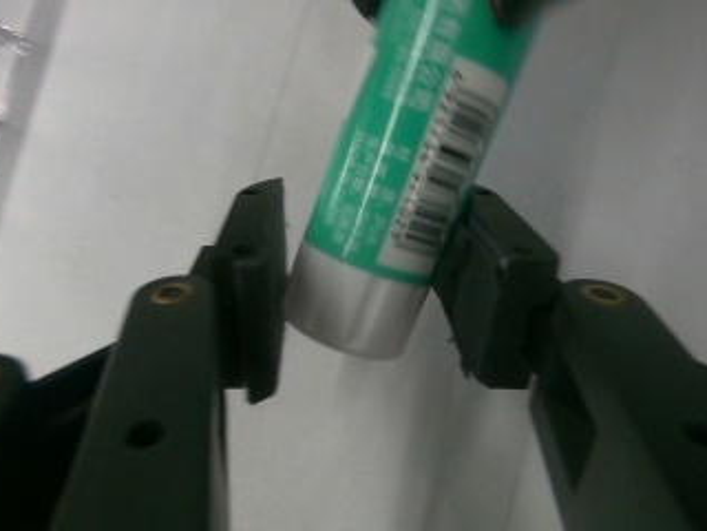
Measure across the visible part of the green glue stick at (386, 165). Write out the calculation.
True span ~ 2.1 cm
Edge pixels: (336, 146), (464, 196)
Span in pixels = sqrt((464 - 336)**2 + (196 - 146)**2) = 137 px
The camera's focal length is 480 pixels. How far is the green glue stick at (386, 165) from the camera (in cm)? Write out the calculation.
Distance from the camera = focal length * true span / span in pixels = 480 * 2.1 / 137 = 7.4 cm
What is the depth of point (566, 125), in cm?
11.7
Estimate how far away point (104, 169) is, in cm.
18.7
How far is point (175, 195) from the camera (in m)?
0.168
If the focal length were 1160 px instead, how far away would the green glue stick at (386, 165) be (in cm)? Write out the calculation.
Distance from the camera = focal length * true span / span in pixels = 1160 * 2.1 / 137 = 17.8 cm
